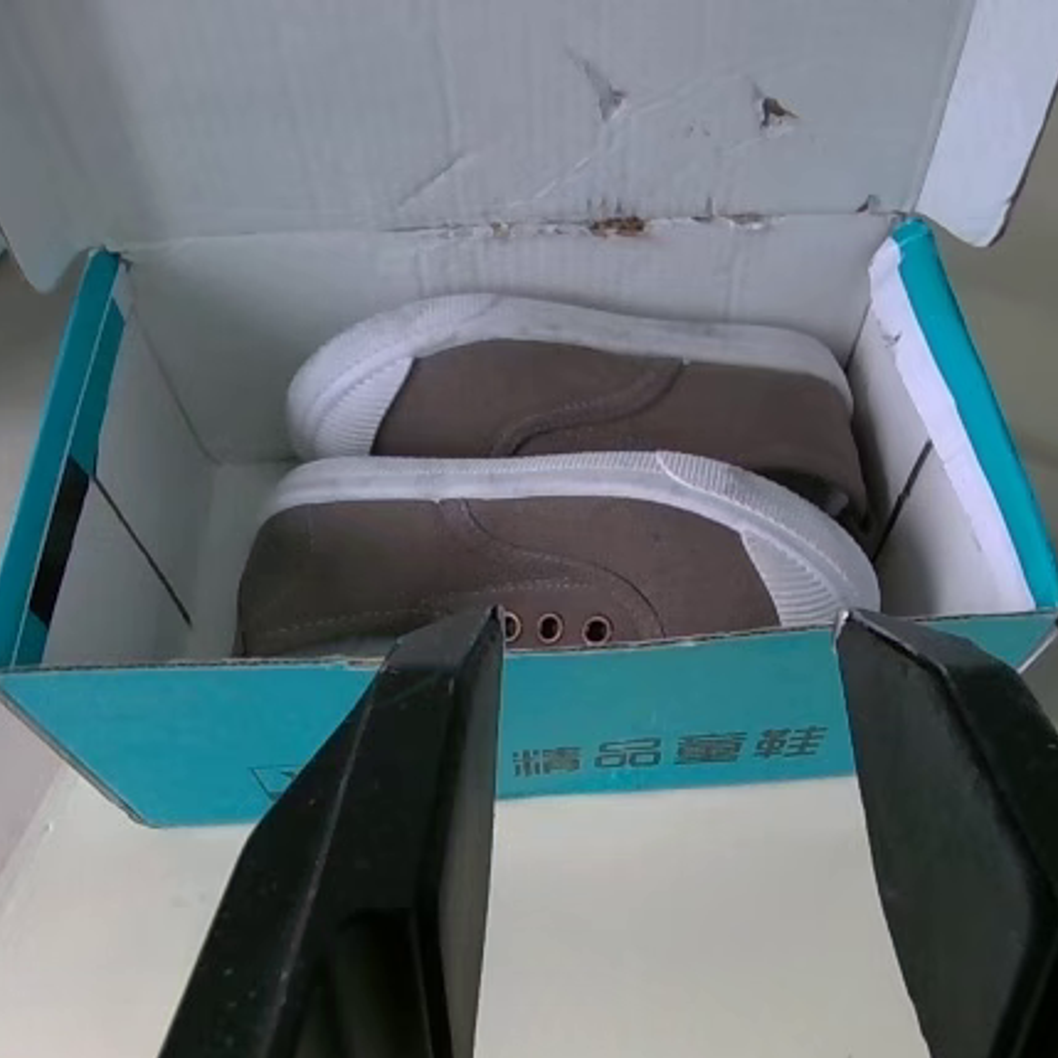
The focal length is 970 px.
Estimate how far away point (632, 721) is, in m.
0.218
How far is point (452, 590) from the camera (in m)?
0.237
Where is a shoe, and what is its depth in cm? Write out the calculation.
Position in the image: (600, 548)
Edges: (249, 559), (851, 541)
Apparent size = sqrt((851 - 249)**2 + (559 - 541)**2) = 602 px
True size ~ 14.6 cm
Depth = focal length * true size / apparent size = 970 * 14.6 / 602 = 23.5 cm
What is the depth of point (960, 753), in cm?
7.1
